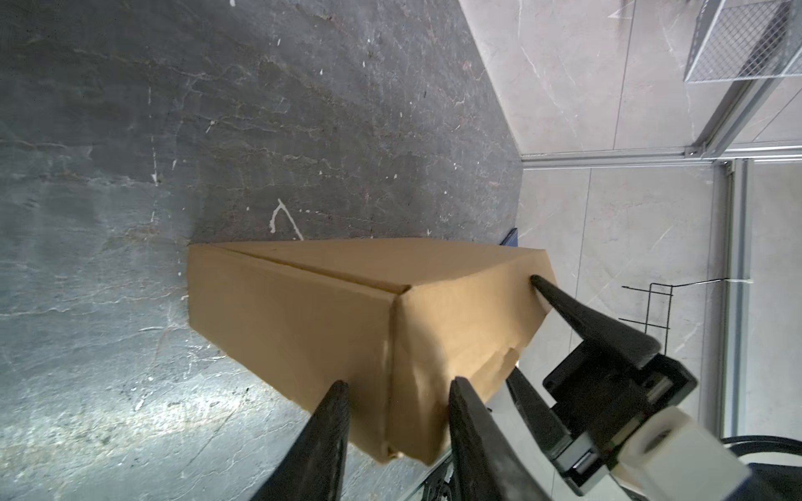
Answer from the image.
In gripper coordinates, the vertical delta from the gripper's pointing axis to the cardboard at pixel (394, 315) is 0.03 meters up.
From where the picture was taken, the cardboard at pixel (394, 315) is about 0.08 meters away.
